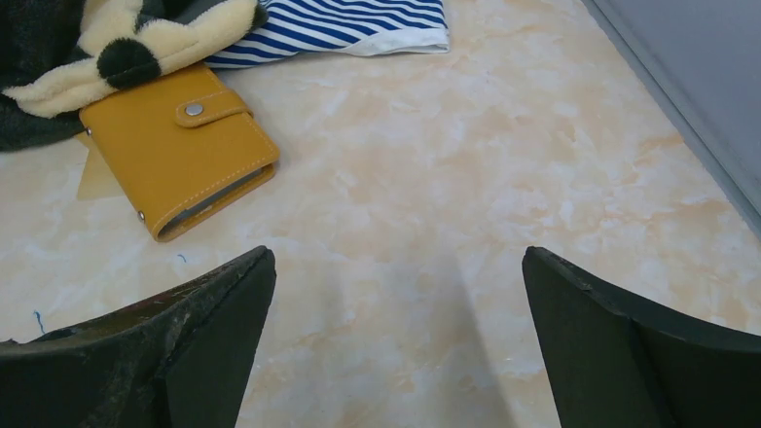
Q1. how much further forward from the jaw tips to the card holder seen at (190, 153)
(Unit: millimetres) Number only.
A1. 87

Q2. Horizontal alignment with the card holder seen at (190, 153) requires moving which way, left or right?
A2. left

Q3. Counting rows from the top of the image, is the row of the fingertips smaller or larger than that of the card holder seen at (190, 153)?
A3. larger

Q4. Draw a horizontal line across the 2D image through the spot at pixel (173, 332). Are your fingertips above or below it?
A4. above

